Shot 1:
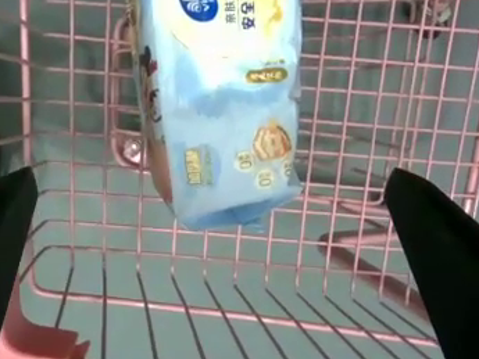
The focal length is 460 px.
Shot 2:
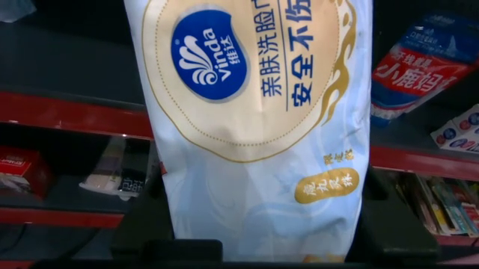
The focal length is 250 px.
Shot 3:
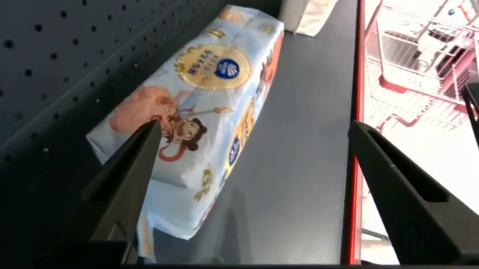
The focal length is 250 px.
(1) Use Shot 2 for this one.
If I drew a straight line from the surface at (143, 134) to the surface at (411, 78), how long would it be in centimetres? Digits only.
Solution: 41.6
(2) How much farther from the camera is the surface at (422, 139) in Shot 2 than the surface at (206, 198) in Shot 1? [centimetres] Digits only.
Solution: 23.2
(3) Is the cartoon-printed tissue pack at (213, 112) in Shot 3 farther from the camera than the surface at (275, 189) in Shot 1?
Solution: no
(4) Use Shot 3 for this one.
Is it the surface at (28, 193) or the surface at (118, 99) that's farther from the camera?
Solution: surface at (118, 99)
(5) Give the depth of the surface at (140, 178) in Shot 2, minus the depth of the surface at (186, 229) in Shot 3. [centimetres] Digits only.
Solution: 46.1
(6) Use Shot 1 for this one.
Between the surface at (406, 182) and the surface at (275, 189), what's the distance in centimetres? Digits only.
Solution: 11.2
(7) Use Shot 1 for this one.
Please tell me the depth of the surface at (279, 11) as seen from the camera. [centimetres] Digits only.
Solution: 22.9
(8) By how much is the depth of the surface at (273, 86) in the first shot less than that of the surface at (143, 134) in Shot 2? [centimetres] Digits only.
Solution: 11.4
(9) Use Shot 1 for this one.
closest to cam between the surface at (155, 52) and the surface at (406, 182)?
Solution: surface at (406, 182)
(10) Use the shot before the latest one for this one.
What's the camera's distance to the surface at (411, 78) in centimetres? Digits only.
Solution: 38.3
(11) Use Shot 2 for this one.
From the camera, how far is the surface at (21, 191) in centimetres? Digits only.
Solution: 58.5
